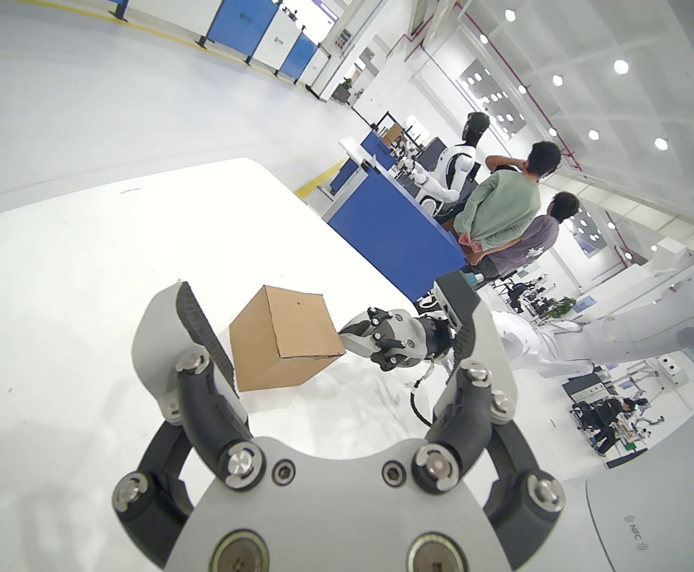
Prompt: Say whether the box near (282, 341) sits closer to the lens than the spot at pixel (281, 278) does. True or false?
Response: True

Prompt: What's the depth to the spot at pixel (409, 234) (centimetres)? Tell me briefly.
Response: Roughly 116.2 cm from the viewpoint.

Prompt: How far back from the lens is the spot at pixel (256, 49) (centimetres)? Tell me briefly.
Response: Looks like 383.1 cm.

Prompt: how about the spot at pixel (429, 250), is it farther than 70 cm from the camera
True or false?
Response: True

Prompt: what is distance between the spot at pixel (429, 250) and the box near (282, 341)
In centimetres, please. Tell me briefly.
Response: approx 108.8 cm

Prompt: Of the spot at pixel (102, 398) and the spot at pixel (362, 315), which is a longer way from the camera? Tell me briefly.
Response: My answer is the spot at pixel (362, 315).

